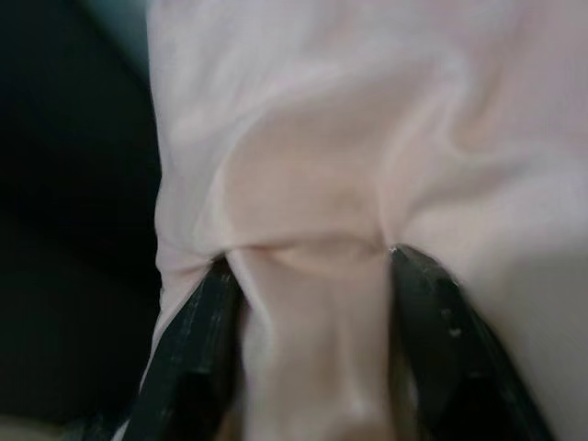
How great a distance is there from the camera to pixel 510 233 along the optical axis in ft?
0.280

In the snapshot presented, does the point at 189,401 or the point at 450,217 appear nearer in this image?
the point at 189,401

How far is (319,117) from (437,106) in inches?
1.26

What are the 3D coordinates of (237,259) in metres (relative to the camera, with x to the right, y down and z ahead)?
(-0.014, 0.009, 0.089)

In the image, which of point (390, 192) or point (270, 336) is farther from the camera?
point (390, 192)

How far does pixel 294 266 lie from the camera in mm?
92

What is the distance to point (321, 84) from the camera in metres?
0.111

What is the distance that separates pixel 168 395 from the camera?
0.063 metres

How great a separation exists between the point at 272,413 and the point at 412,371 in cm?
3.1

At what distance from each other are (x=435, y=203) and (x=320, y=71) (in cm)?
5.3

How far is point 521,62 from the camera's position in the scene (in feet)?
0.310

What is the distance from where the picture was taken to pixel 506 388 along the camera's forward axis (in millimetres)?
64

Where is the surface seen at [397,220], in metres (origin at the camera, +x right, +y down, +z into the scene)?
(0.028, 0.000, 0.105)

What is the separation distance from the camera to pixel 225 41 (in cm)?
14.5

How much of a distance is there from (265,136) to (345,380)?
2.57 inches

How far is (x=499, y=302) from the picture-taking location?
3.28 inches

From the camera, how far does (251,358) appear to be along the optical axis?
7.7cm

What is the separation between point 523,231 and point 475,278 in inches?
0.59

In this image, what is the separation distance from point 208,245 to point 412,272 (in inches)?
2.03

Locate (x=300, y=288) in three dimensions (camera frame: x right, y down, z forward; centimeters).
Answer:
(0.1, 1.6, 8.7)
